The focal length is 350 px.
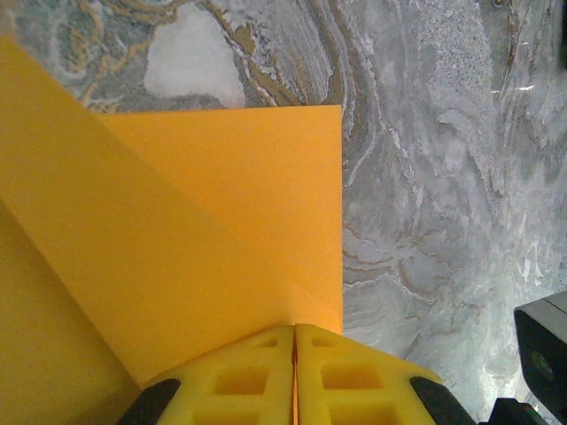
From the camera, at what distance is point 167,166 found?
0.062 metres

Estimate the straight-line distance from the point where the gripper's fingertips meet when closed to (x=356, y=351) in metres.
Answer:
0.025

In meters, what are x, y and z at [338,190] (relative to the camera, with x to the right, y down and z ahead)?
(0.014, -0.006, 0.098)

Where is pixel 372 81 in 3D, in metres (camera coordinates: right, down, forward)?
(0.026, -0.040, 0.105)

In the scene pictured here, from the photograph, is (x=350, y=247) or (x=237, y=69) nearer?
(x=237, y=69)

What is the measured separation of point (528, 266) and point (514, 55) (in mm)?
220

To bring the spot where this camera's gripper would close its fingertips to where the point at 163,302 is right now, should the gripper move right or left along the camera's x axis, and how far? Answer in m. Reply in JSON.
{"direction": "left", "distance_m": 0.024}

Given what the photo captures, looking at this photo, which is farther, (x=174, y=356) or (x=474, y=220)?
(x=474, y=220)

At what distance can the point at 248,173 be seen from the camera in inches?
2.94

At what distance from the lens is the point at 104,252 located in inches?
2.16

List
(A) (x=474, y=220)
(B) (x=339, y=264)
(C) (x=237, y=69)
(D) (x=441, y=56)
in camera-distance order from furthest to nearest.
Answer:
(A) (x=474, y=220), (D) (x=441, y=56), (B) (x=339, y=264), (C) (x=237, y=69)

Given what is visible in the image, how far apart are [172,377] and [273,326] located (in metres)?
0.029

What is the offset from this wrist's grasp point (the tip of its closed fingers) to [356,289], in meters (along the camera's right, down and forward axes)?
(0.022, -0.009, 0.025)

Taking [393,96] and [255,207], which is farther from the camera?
[393,96]

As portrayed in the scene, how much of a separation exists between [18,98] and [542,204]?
1.312 feet

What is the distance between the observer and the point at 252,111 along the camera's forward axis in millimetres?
74

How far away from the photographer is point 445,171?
0.508 feet

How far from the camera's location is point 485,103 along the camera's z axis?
0.176 m

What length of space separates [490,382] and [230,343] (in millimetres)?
308

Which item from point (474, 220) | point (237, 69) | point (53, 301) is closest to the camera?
point (53, 301)

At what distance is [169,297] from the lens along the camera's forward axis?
0.211ft

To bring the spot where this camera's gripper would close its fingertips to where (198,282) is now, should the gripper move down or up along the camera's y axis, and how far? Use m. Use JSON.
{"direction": "up", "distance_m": 0.021}

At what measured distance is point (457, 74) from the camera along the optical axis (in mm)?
147

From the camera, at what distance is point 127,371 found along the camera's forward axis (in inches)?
2.44

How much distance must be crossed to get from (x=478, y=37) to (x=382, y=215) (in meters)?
0.104

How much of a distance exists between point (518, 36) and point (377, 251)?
169mm

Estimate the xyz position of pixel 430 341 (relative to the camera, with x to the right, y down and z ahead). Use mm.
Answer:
(72, 65, 176)
